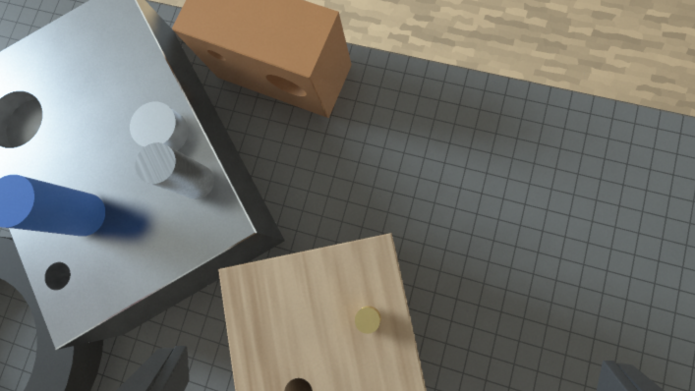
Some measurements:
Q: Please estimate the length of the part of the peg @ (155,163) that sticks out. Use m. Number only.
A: 0.038
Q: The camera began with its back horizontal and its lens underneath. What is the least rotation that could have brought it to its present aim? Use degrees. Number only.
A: 11
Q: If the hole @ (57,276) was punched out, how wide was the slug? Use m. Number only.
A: 0.012
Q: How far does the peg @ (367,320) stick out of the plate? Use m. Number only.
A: 0.008
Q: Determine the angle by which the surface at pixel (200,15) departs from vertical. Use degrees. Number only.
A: 90
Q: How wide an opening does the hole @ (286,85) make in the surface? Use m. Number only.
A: 0.022
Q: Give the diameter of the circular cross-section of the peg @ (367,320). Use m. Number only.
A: 0.009
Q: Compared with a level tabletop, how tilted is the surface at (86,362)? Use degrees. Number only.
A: 90
